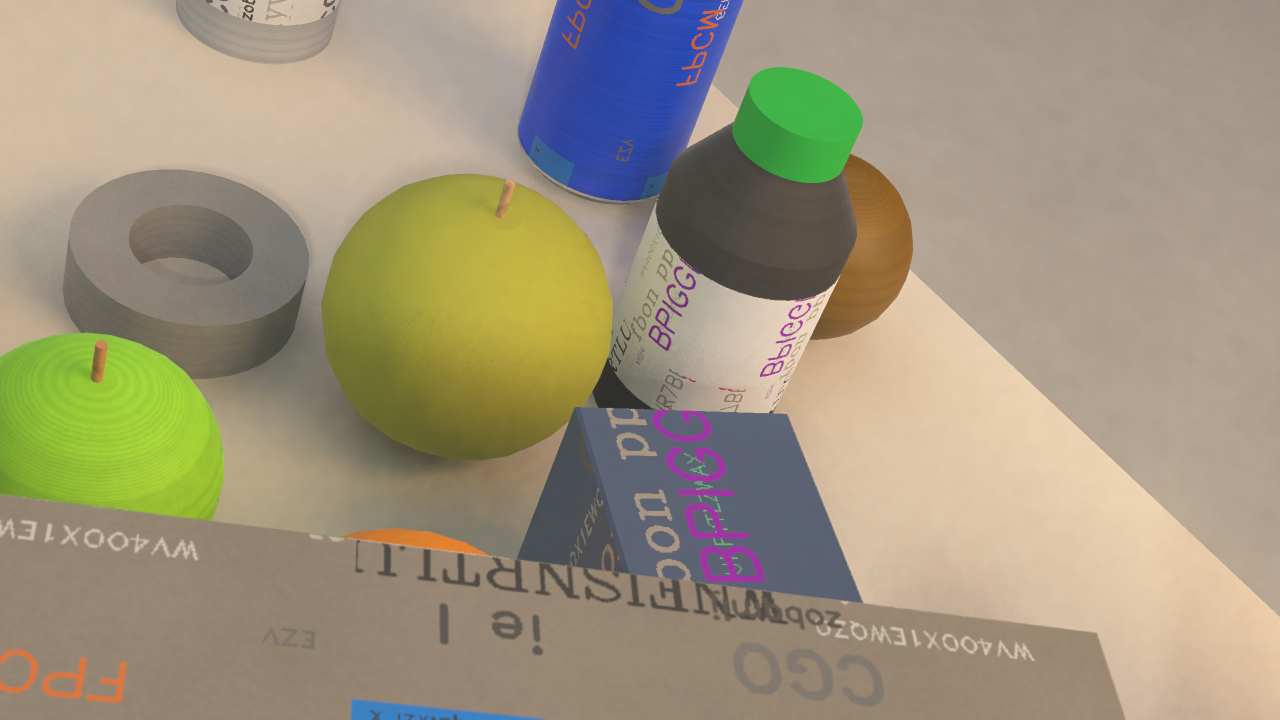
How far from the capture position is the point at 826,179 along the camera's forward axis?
45.6cm

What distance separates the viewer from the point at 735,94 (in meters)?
1.833

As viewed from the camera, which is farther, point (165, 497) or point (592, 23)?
point (592, 23)

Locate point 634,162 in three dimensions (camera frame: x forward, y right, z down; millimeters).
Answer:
(564, -2, -61)

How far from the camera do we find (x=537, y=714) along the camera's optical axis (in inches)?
7.72

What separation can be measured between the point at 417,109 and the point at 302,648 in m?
0.410

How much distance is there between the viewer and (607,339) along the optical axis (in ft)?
1.519

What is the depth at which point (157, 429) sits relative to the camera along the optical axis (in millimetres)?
388

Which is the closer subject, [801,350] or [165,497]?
[165,497]

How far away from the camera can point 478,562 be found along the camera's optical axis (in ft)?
0.685

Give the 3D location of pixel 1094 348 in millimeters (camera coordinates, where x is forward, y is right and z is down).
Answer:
(1699, 420, -11)

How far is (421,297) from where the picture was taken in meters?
0.434

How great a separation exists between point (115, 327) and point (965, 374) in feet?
0.843

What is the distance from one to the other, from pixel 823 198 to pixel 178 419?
16.7 centimetres

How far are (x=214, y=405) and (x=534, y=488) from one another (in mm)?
85

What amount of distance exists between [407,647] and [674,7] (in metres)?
0.356

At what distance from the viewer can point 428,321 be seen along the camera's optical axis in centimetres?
43.3

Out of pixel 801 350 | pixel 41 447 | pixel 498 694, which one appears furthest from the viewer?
pixel 801 350

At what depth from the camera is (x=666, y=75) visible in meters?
0.543

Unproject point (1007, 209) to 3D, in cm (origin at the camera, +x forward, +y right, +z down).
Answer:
(182.7, 36.5, -15.0)

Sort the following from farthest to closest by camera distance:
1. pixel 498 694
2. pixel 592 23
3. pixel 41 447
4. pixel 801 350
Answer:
pixel 592 23 > pixel 801 350 > pixel 41 447 > pixel 498 694

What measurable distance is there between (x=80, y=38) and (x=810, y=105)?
0.241 meters

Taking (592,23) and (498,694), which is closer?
(498,694)
